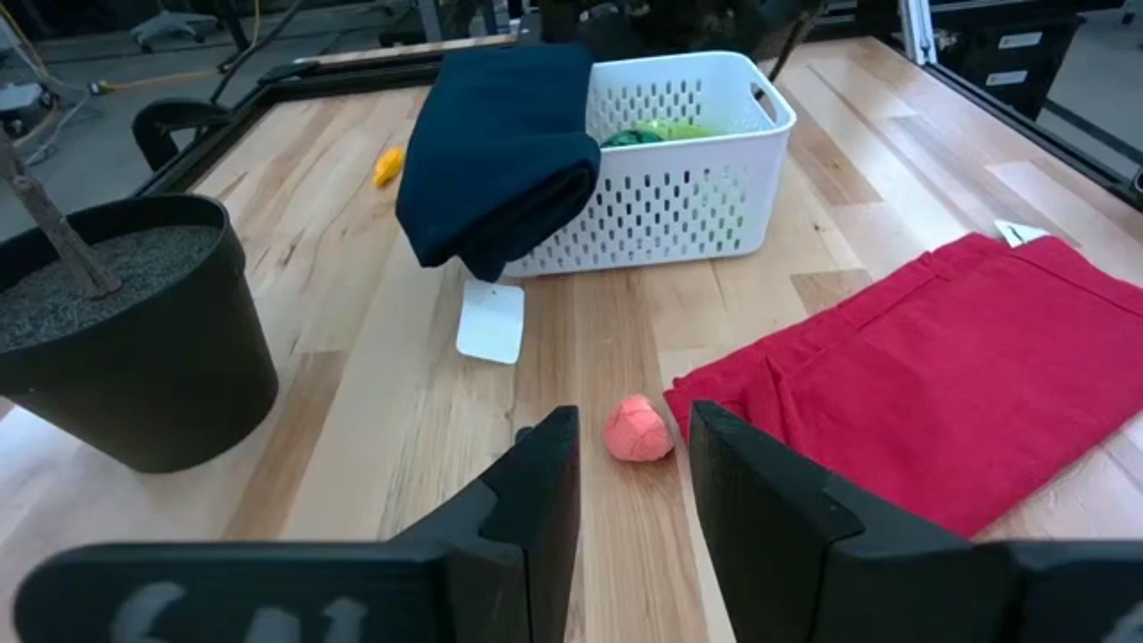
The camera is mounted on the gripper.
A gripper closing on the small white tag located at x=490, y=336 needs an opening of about 3.4 centimetres.
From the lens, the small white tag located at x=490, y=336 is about 32.2 centimetres away.
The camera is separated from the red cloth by 26.6 centimetres.
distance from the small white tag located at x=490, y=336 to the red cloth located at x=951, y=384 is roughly 22.9 centimetres
